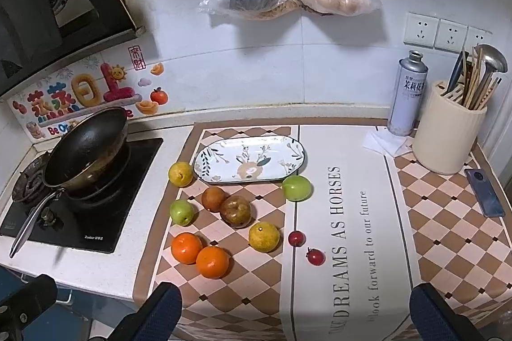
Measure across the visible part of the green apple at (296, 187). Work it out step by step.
Real size: about 6.1 cm
Edge pixels: (284, 192), (310, 183)
Apparent size = sqrt((310 - 284)^2 + (192 - 183)^2) = 28 px
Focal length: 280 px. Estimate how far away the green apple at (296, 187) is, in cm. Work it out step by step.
Depth = focal length * real size / apparent size = 280 * 6.1 / 28 = 61.0 cm
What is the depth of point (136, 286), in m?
0.494
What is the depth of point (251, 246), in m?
0.530
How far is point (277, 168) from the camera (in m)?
0.665
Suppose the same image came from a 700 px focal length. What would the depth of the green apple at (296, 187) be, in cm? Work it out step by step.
Depth = focal length * real size / apparent size = 700 * 6.1 / 28 = 152.5 cm
